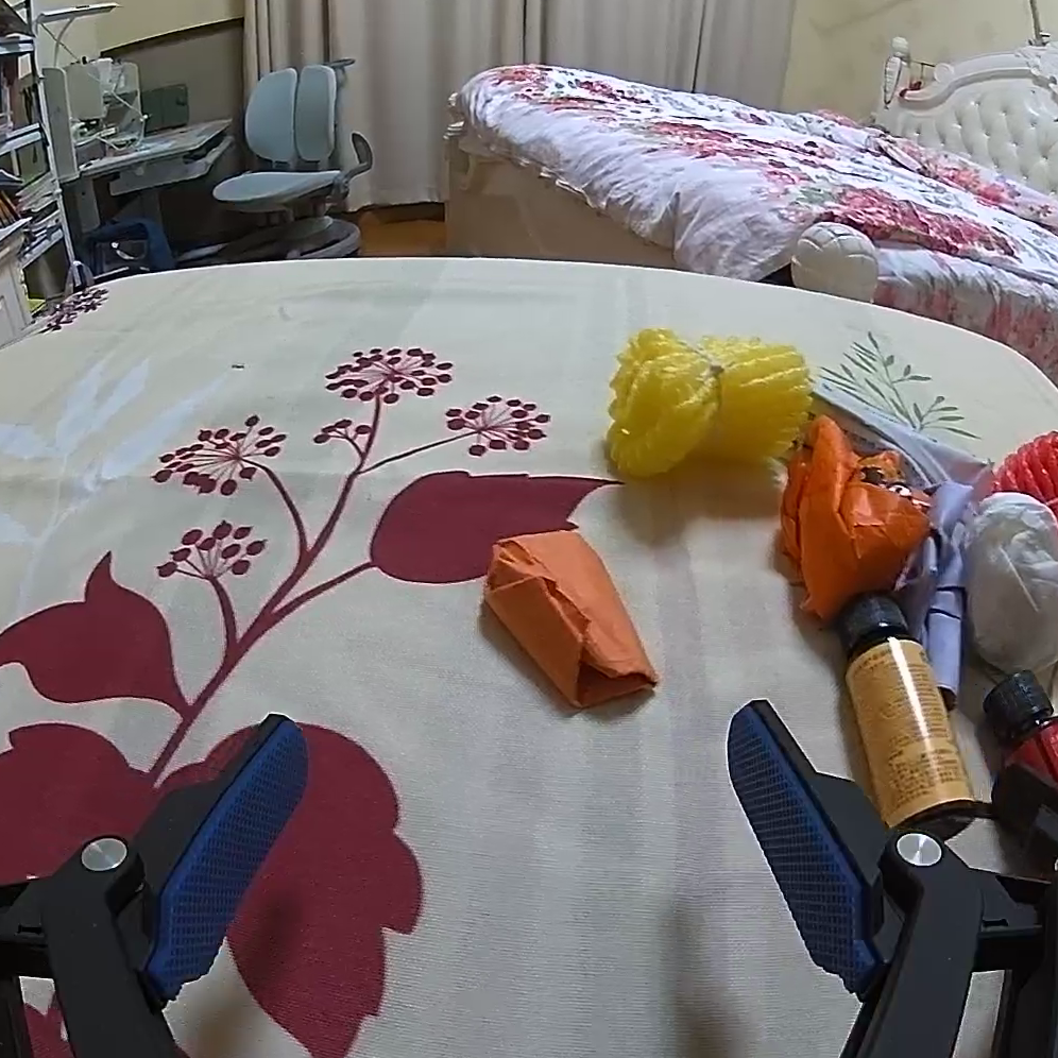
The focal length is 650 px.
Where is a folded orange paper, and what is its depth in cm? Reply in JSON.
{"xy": [572, 623], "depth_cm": 15.6}
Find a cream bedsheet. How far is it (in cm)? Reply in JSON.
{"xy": [561, 952], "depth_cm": 11.3}
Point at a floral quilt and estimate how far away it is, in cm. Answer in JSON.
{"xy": [826, 187], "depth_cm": 64.9}
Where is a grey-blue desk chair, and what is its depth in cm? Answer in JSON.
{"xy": [295, 155], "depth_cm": 196.1}
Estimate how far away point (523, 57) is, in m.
2.148
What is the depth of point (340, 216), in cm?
246.6
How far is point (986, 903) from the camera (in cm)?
6.0
